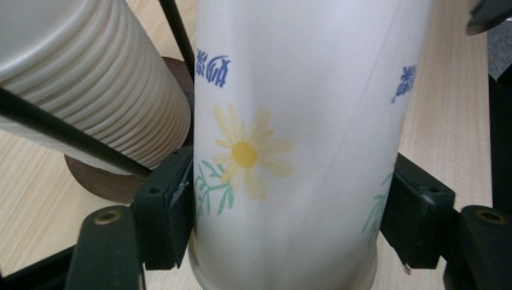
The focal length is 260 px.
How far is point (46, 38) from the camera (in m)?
0.073
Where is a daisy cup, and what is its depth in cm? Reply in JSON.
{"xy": [290, 138], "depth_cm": 4.7}
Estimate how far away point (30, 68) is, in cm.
7.4
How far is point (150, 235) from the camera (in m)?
0.063
